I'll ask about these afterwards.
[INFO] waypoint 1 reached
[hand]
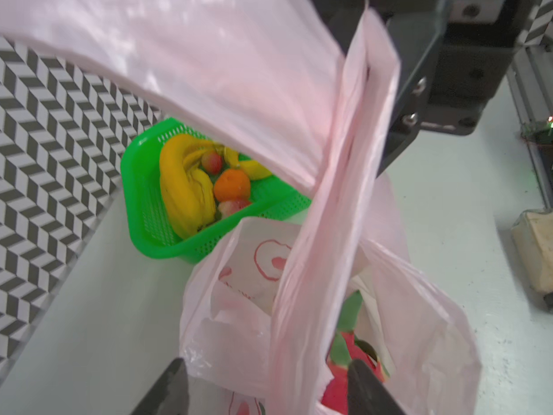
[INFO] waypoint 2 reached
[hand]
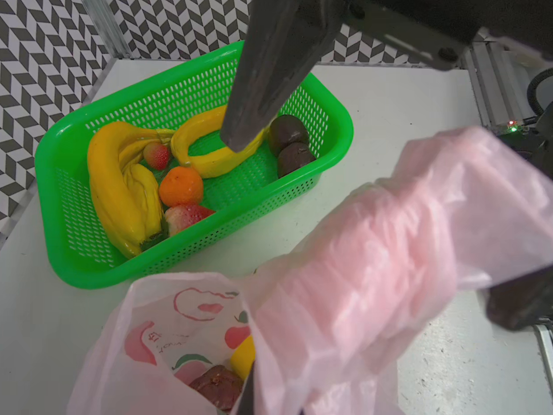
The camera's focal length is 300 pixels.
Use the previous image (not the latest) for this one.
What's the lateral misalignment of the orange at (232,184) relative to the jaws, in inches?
left 1.6 inches

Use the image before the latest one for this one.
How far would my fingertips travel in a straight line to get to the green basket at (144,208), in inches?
15.4 inches

